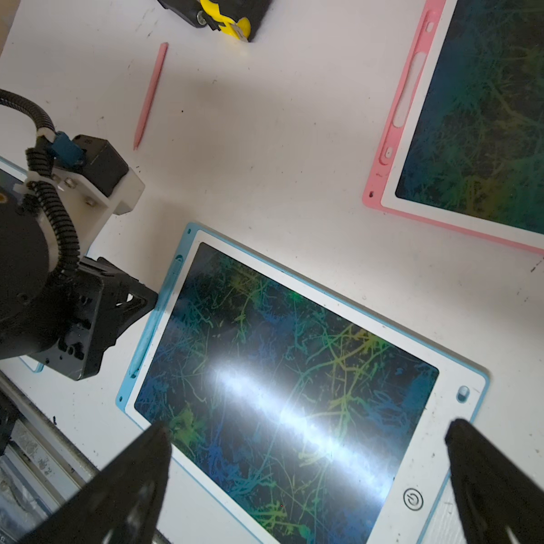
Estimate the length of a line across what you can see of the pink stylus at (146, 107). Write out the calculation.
True size ≈ 12.0 cm
Endpoints: (134, 149), (165, 42)
Apparent size = √((165 - 134)² + (149 - 42)²) = 111 px
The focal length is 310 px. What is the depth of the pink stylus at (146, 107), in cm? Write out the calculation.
Depth = focal length · true size / apparent size = 310 · 12.0 / 111 = 33.5 cm
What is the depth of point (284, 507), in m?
0.237
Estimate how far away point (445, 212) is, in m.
0.224
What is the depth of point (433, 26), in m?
0.244
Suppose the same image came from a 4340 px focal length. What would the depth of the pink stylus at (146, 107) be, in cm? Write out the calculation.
Depth = focal length · true size / apparent size = 4340 · 12.0 / 111 = 469.2 cm
